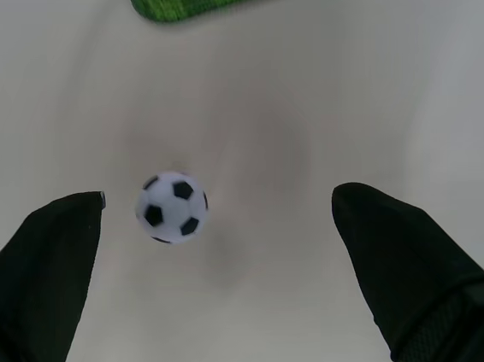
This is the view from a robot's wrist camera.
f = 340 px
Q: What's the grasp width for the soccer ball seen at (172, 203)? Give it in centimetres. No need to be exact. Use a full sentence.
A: The soccer ball seen at (172, 203) is approximately 2 centimetres in width.
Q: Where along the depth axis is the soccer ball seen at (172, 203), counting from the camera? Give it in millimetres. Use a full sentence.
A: In camera coordinates, the soccer ball seen at (172, 203) has a depth of 103 millimetres.
